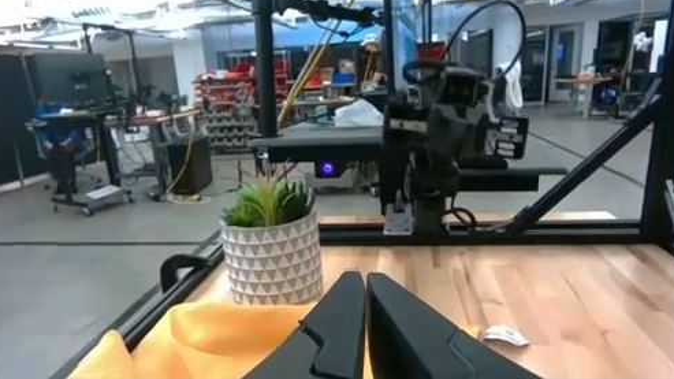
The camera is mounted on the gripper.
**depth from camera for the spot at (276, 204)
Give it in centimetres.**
61 centimeters

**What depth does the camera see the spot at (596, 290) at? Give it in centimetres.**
62 centimeters

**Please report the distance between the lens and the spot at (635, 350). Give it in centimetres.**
50 centimeters

